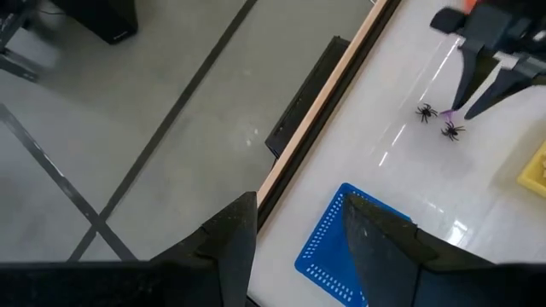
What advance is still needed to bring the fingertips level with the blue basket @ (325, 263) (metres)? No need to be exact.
Still 0.27 metres.
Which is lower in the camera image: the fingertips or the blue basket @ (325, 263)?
The blue basket @ (325, 263) is lower in the camera image.
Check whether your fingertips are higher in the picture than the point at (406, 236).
Yes.
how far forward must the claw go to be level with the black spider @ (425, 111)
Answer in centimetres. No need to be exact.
Approx. 37 centimetres.
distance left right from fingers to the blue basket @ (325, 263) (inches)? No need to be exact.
It comes to 3 inches to the right.
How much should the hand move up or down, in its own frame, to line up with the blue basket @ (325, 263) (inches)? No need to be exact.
It's 10 inches down in the gripper's frame.
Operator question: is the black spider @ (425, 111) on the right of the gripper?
yes
